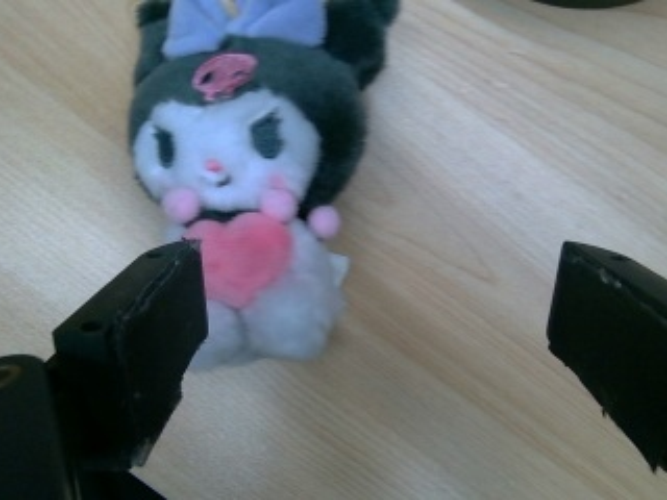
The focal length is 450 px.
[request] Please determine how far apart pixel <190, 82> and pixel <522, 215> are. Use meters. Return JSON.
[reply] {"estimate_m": 0.125}
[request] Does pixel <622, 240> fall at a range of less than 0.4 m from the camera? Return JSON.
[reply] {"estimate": true}
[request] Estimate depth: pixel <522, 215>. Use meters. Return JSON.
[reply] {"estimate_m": 0.172}
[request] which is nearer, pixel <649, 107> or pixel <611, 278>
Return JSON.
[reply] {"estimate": "pixel <611, 278>"}
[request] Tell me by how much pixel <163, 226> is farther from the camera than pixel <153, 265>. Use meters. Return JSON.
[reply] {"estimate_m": 0.087}
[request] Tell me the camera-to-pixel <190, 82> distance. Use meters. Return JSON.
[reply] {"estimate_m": 0.128}
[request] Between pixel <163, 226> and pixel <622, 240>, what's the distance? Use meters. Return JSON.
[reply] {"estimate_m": 0.175}
